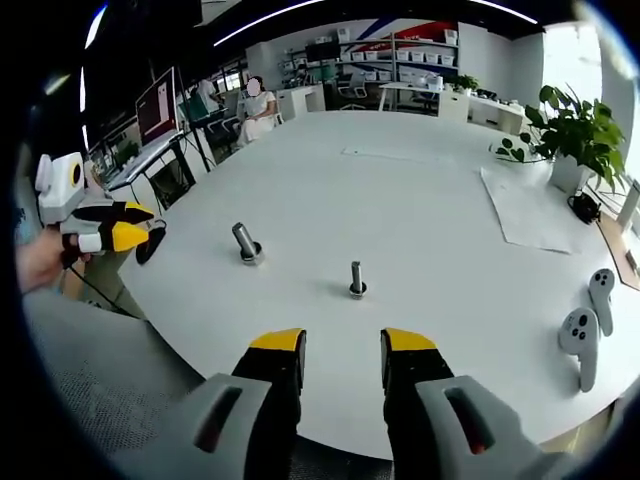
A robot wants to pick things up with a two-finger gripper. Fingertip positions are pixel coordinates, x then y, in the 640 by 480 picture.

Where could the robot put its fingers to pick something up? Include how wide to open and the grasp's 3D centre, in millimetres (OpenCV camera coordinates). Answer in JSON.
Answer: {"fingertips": [[227, 254], [264, 231]], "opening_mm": 64, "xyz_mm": [-128, 6, 285]}

